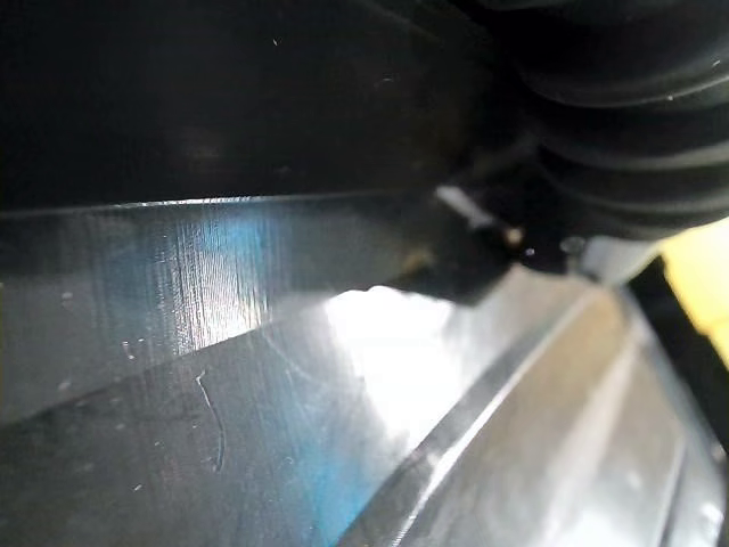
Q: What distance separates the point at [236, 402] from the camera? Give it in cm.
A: 8
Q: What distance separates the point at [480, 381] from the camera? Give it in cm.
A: 13
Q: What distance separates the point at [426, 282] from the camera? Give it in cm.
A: 12
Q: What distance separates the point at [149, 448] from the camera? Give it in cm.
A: 7
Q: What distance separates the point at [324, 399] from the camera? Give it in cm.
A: 9
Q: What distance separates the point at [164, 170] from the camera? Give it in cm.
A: 7
